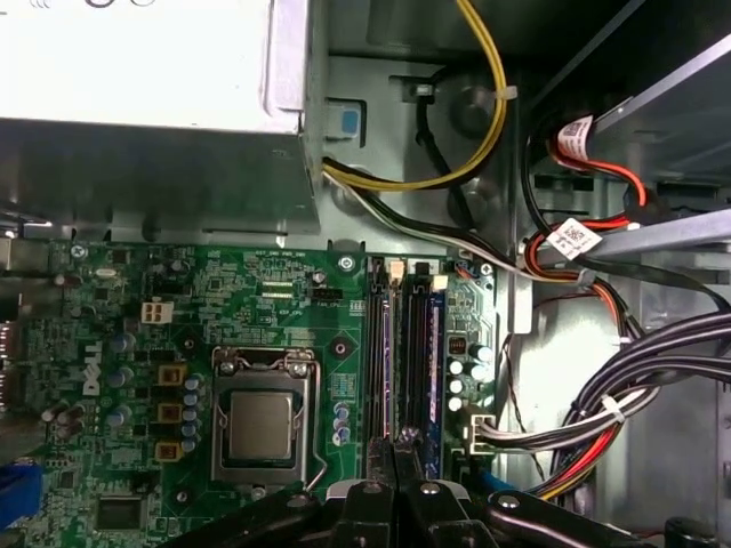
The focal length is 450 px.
What is the distance between the camera and the spot at pixel (x=605, y=475)?
It's roughly 25.4 cm from the lens.
does the spot at pixel (x=70, y=172) exceed 6.4 cm in distance from the camera
True or false?
True
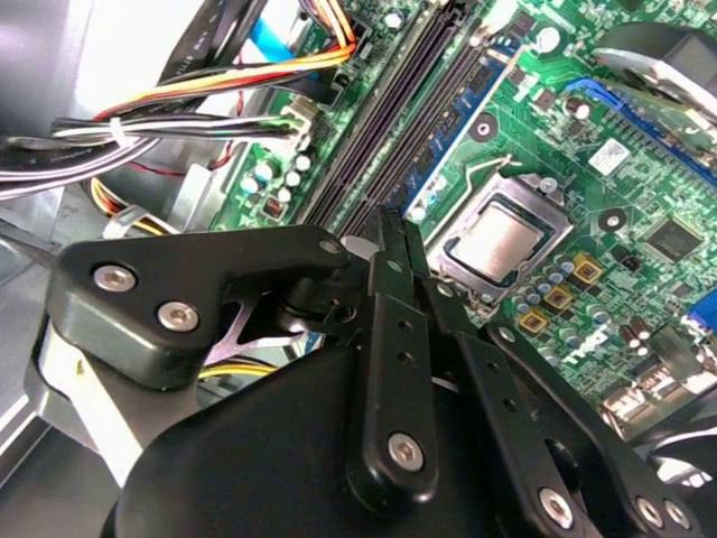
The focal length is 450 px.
What is the distance between the camera and the spot at pixel (x=550, y=164)?
It's roughly 19.1 cm from the lens.
does the spot at pixel (x=281, y=442) exceed 4.2 cm in distance from the camera
True or false?
True
